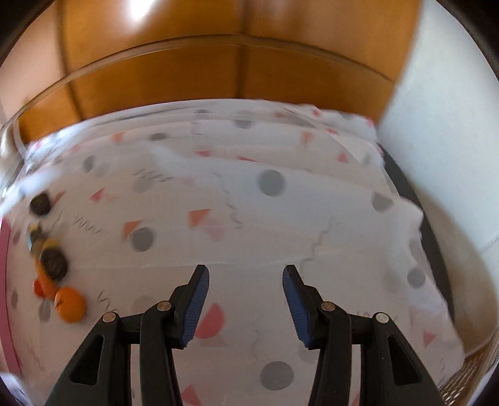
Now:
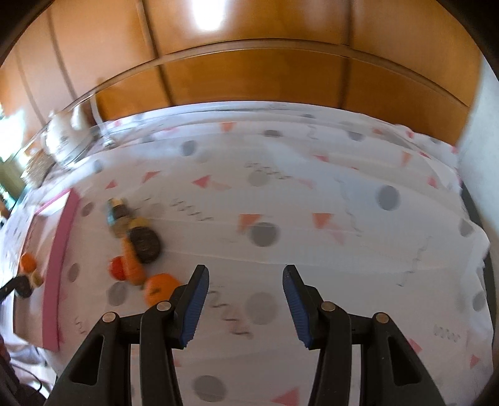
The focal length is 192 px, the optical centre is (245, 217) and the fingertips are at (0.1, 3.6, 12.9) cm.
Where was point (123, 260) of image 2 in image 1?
[39, 280]
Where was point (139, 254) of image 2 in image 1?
[50, 273]
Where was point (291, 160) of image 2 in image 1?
[172, 160]
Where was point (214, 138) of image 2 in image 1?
[108, 151]
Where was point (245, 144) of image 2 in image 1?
[133, 152]
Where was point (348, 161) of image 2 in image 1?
[234, 152]
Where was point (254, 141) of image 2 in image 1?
[140, 148]
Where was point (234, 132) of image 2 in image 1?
[124, 141]
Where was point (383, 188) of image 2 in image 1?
[264, 174]
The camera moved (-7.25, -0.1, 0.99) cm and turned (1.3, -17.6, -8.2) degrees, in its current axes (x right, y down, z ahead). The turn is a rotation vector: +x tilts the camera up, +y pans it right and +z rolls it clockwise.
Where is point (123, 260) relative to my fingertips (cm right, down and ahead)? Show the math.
Same point in image 1: (39, 280)
Lens distortion: too large to triangulate
Estimated depth ≈ 16.4 cm
Right of the camera ≈ -12.4 cm
Down from the camera ≈ 4.3 cm
From the fingertips = (right, down, depth) - fingertips = (-12.4, 4.3, 16.4) - (0.1, 3.6, 12.9) = (-12.5, 0.7, 3.5) cm
If I closed now, would that point be between the fingertips? no
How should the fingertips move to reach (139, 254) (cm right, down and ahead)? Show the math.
Same point in image 1: (50, 273)
Lens distortion: too large to triangulate
Estimated depth ≈ 17.9 cm
Right of the camera ≈ -11.3 cm
Down from the camera ≈ 3.9 cm
From the fingertips = (right, down, depth) - fingertips = (-11.3, 3.9, 17.9) - (0.1, 3.6, 12.9) = (-11.4, 0.3, 5.0) cm
If I closed now, would that point be between the fingertips? no
